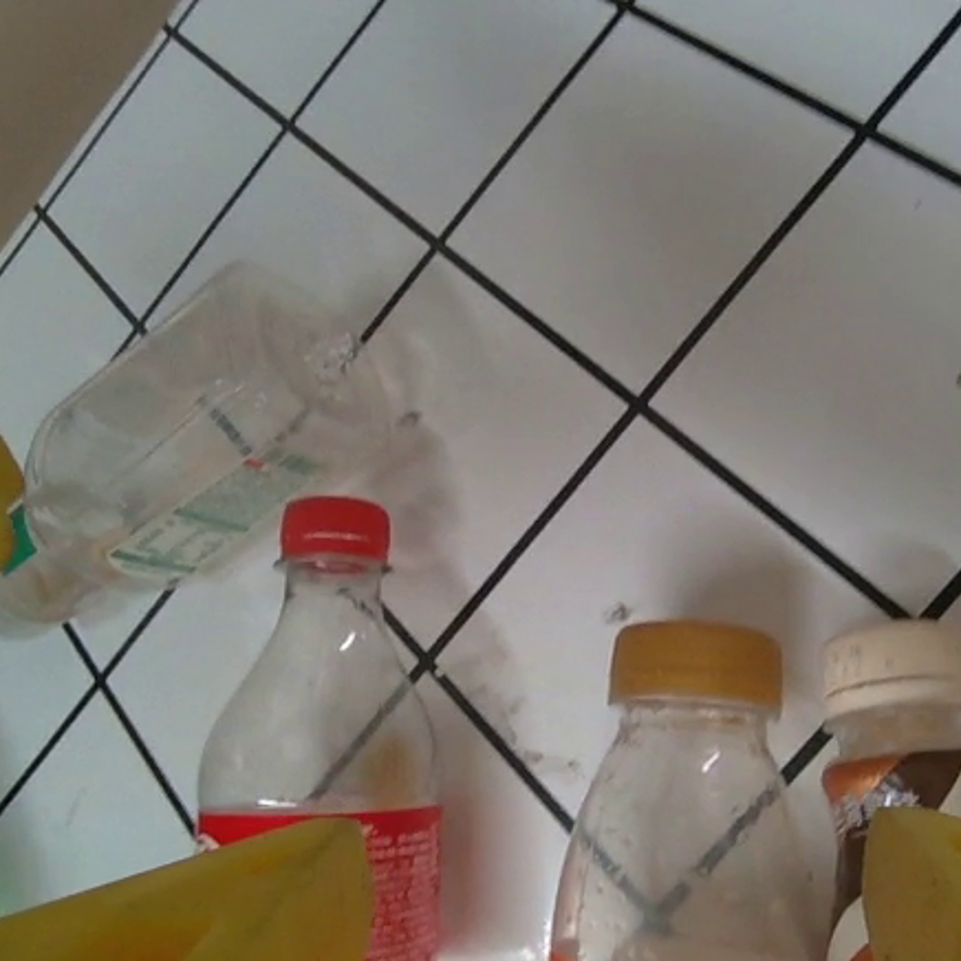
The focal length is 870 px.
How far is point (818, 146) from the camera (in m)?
0.25
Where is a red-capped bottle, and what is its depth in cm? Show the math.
Location: (322, 732)
Edges: (199, 776), (435, 776)
Span in pixels = 435 - 199 = 236 px
Actual span ≈ 5.8 cm
Distance = focal length · actual span / span in pixels = 870 · 5.8 / 236 = 21.4 cm
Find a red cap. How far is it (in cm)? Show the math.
Location: (318, 523)
Edges: (283, 527), (389, 529)
Span in pixels = √((389 - 283)² + (529 - 527)²) = 106 px
Actual span ≈ 2.9 cm
Distance = focal length · actual span / span in pixels = 870 · 2.9 / 106 = 23.8 cm
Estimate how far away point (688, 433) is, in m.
0.25
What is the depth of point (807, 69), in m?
0.26
